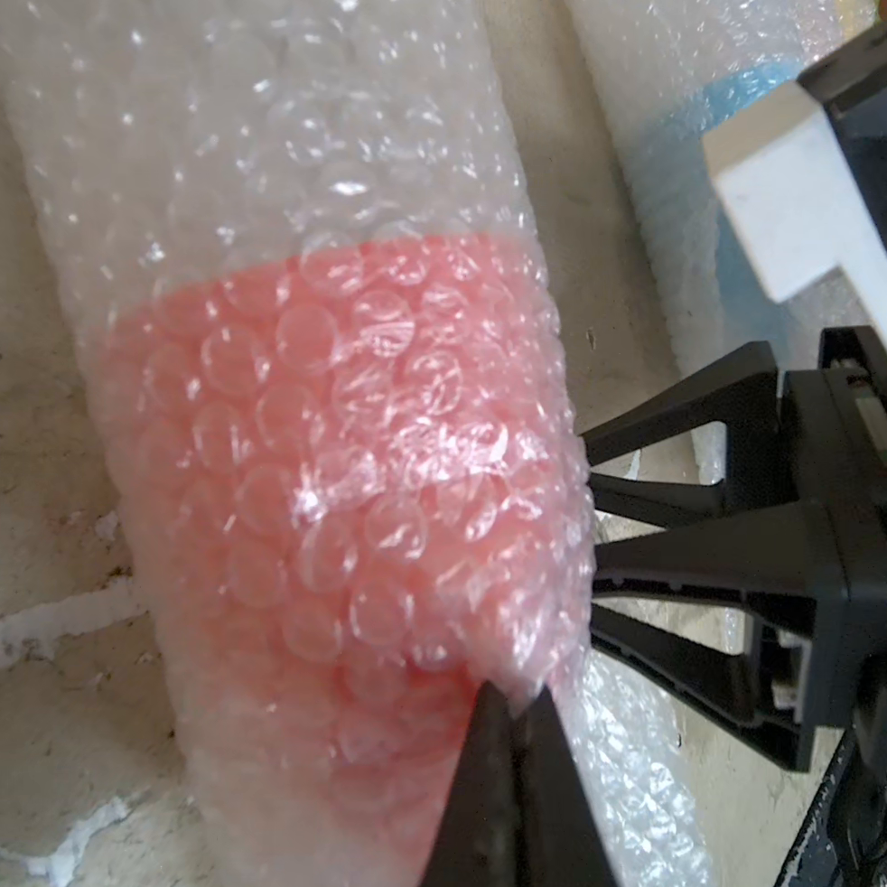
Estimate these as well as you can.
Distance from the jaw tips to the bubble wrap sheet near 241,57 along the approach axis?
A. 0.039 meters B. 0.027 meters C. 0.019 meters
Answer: A
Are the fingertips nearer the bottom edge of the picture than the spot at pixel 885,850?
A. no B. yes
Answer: A
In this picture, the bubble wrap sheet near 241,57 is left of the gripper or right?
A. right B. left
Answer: B
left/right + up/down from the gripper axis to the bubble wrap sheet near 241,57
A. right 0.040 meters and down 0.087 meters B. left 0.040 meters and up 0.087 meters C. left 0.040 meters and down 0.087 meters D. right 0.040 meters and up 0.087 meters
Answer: B
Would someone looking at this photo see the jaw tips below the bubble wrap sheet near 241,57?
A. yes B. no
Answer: A
